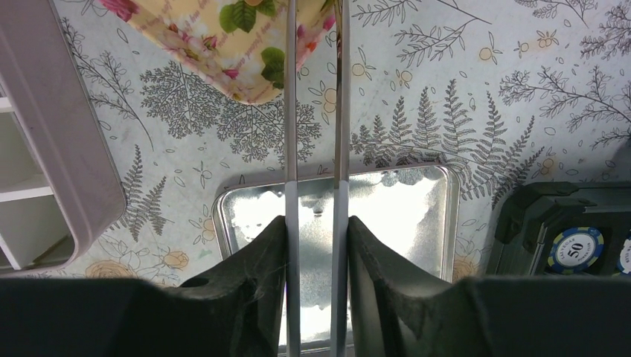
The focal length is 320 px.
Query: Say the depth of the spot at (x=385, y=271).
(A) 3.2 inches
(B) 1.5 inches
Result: (A)
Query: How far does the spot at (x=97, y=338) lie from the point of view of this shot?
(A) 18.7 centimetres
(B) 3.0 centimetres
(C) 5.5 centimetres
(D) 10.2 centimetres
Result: (B)
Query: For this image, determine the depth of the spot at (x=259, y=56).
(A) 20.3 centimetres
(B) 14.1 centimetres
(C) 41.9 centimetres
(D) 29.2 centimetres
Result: (A)
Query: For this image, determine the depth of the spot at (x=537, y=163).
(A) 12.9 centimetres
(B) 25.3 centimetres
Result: (B)
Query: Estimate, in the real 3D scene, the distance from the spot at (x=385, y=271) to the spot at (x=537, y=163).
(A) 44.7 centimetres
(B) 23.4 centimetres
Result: (B)
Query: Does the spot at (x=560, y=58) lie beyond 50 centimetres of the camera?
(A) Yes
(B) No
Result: (B)
